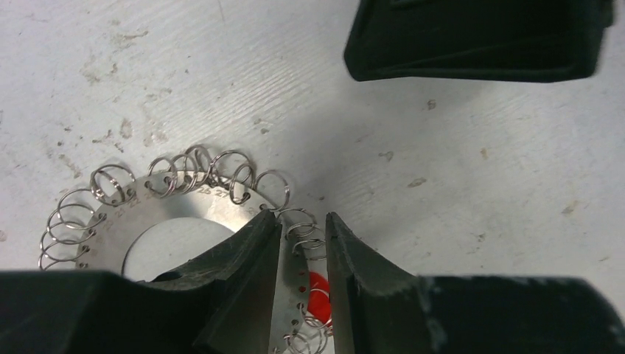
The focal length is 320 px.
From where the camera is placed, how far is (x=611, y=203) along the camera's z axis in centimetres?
19.1

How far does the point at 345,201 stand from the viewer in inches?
7.33

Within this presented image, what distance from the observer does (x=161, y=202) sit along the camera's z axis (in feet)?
0.600

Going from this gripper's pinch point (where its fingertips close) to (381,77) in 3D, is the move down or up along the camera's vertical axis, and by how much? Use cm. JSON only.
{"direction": "up", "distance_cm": 5.6}

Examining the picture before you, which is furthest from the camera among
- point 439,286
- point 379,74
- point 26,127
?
point 26,127

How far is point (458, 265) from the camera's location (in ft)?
0.644

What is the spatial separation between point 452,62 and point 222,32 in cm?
12.1

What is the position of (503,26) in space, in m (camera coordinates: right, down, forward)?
(0.051, -0.041, 0.083)

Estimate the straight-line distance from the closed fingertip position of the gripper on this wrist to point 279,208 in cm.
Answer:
3.9

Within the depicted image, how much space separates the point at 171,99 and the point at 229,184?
0.055 metres

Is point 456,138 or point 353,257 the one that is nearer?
point 353,257

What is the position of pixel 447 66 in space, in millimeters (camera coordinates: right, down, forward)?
(42, -35, 98)

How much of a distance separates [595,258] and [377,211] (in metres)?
0.144

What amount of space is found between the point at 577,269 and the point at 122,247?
281mm

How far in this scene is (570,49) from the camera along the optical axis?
70 mm

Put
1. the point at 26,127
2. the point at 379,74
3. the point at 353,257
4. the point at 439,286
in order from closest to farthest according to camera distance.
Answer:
the point at 439,286, the point at 353,257, the point at 379,74, the point at 26,127

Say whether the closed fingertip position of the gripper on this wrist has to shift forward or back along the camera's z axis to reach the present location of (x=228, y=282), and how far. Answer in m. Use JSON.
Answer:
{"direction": "back", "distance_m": 0.080}

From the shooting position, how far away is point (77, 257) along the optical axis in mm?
187

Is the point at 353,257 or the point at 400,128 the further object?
the point at 400,128

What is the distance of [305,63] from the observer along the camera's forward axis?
171mm

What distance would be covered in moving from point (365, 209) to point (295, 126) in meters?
0.063

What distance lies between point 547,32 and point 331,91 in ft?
0.359

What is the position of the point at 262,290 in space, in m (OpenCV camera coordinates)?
(-0.016, 0.036, 0.106)

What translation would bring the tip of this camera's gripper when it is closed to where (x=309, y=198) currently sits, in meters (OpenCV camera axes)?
(0.004, -0.007, 0.036)

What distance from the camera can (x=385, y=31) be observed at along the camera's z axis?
108 millimetres

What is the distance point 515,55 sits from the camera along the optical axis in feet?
0.267

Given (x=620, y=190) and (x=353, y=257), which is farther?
(x=620, y=190)
